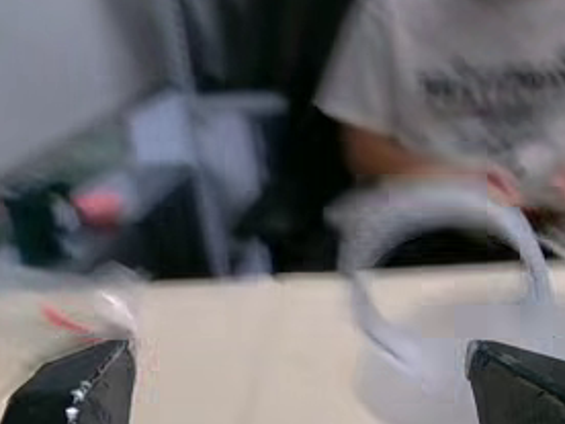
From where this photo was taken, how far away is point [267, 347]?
0.63 m
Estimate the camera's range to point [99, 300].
0.68 m
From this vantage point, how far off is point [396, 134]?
1.30 m
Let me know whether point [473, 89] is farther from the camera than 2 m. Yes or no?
no
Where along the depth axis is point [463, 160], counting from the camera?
1.26 m
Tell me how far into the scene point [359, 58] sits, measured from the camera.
1.31 m
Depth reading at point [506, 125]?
1.24 m
